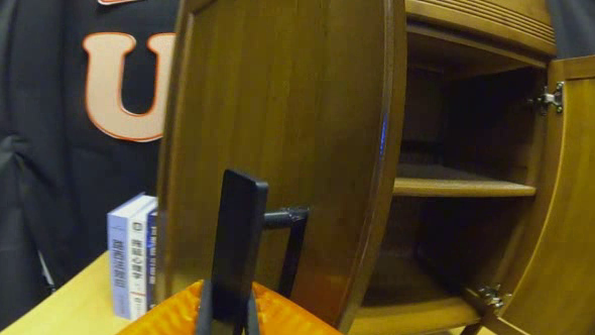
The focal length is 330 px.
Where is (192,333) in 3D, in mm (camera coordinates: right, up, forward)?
(-32, -66, 93)

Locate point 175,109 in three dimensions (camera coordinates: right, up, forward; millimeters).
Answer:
(-131, 71, 327)

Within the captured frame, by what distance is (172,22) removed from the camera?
0.648 meters

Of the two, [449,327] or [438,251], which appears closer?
[449,327]

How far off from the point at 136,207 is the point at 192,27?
342mm

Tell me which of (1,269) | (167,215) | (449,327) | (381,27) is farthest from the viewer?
(1,269)

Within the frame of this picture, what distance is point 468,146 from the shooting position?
1.987ft

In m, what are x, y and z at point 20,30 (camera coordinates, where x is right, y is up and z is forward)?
(-0.724, 0.398, 0.547)

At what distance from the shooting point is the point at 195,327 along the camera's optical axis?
9.8 cm

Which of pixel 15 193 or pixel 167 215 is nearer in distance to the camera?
pixel 167 215

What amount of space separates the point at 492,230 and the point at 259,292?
532mm

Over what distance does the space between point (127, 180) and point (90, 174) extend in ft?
0.397

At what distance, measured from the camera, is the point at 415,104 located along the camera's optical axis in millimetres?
686

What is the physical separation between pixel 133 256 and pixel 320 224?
43.6 cm

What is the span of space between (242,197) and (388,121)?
67mm

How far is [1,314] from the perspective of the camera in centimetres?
52.6

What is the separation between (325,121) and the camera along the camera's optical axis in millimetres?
154

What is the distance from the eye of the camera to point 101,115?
2.290 ft

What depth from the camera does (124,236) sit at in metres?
0.451

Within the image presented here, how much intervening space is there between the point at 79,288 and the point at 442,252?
0.776 metres

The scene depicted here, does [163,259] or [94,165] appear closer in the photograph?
[163,259]

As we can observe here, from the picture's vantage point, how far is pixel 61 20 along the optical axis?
617 mm

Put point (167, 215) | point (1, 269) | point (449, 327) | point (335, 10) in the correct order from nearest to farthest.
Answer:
point (335, 10) < point (167, 215) < point (449, 327) < point (1, 269)
